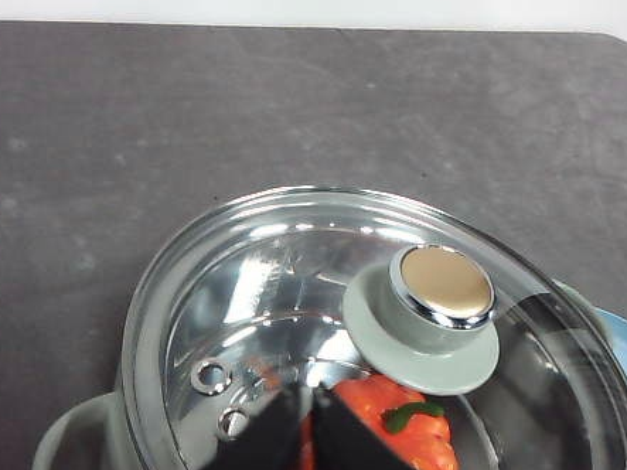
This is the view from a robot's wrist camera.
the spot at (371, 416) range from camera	30.9 centimeters
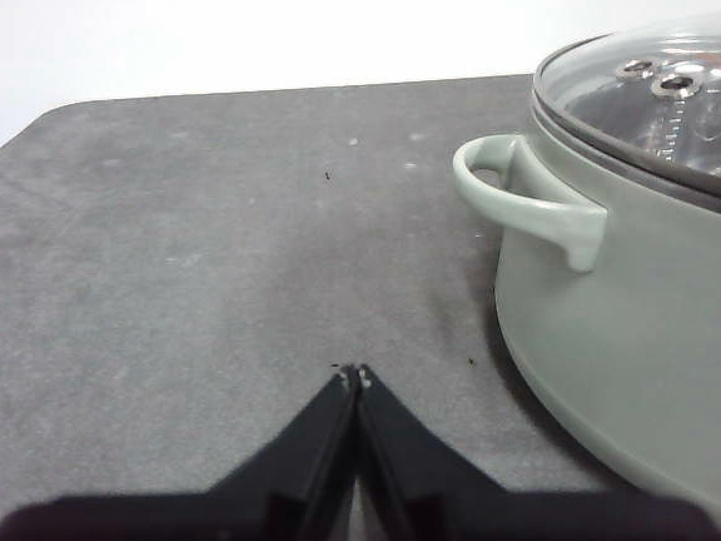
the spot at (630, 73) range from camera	28.0 centimeters
